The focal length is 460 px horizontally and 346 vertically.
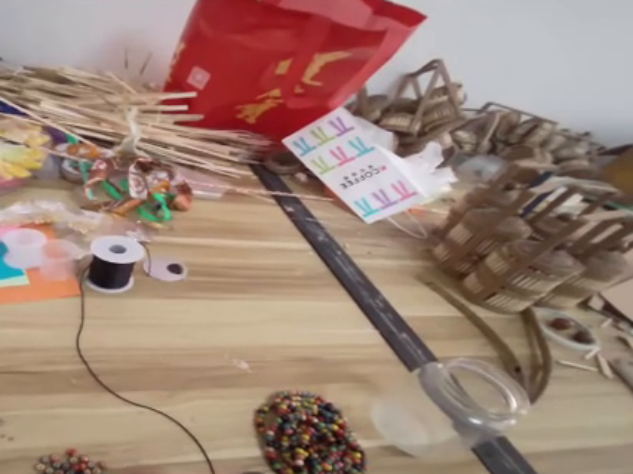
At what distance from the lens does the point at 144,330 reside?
1.487 feet

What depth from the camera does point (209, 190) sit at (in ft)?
2.594

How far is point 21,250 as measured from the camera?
0.464 m

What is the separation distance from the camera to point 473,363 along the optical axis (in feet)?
1.453

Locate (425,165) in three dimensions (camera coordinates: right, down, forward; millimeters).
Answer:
(201, -188, 1078)

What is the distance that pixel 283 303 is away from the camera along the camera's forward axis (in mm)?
589

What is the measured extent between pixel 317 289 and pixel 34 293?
1.206 feet

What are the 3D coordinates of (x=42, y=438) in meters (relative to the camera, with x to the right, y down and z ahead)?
(-0.208, 0.213, 0.306)

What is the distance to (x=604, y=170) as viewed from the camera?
1.651 metres

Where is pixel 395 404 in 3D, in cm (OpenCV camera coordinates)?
(7.7, 22.8, 51.0)

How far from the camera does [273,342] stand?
521mm

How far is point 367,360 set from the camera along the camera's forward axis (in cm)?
55.4

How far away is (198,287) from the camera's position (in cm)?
55.7

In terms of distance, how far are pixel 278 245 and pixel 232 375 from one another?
0.319 metres
